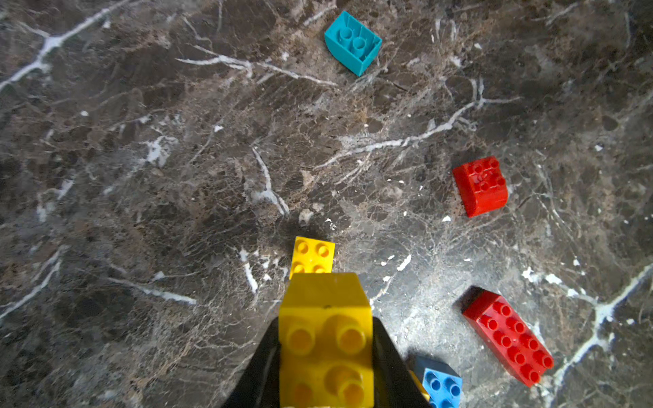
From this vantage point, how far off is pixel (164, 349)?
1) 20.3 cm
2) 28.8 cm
1
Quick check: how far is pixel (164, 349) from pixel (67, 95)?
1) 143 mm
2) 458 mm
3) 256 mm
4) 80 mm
3
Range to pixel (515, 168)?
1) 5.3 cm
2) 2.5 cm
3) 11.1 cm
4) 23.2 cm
4
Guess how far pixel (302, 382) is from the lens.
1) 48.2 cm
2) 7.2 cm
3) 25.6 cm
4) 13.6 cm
2
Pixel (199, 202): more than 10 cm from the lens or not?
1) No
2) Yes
2
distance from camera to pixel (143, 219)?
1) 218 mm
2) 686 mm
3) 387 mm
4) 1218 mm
1
